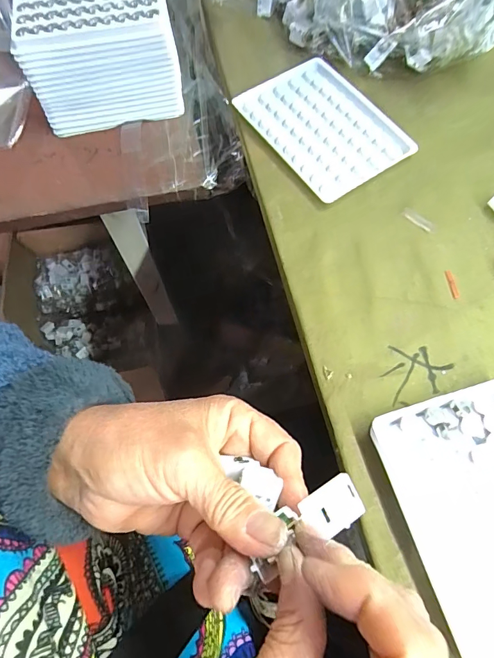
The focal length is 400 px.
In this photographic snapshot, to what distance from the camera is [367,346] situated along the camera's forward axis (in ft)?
0.863

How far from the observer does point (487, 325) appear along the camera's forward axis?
26.8 cm

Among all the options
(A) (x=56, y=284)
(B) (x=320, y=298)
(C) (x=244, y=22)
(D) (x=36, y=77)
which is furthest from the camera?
(A) (x=56, y=284)

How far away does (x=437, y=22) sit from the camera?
1.029 feet

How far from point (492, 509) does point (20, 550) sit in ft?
0.810

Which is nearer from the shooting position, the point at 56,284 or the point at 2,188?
the point at 2,188

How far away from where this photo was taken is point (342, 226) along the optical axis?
29.2 centimetres

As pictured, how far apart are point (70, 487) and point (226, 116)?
1.123 feet

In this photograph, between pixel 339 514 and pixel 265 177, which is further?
pixel 265 177

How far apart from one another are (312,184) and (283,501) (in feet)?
0.756

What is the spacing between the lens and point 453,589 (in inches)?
8.18

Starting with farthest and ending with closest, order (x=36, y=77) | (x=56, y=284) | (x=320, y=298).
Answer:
1. (x=56, y=284)
2. (x=36, y=77)
3. (x=320, y=298)

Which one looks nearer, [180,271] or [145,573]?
[145,573]

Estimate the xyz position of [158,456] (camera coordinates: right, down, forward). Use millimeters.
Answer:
(-38, 55, 173)

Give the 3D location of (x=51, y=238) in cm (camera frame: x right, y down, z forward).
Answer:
(-42.0, -19.3, 86.1)

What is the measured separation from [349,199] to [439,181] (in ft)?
0.238

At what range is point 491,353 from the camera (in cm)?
26.1

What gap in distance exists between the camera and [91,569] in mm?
246

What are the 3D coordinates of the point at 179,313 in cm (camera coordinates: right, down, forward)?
(-15.5, -3.6, 92.6)

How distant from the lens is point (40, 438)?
0.585 feet

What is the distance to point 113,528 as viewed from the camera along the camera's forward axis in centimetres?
19.8

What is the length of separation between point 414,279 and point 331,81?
19.9cm

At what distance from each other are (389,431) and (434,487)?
0.037 m
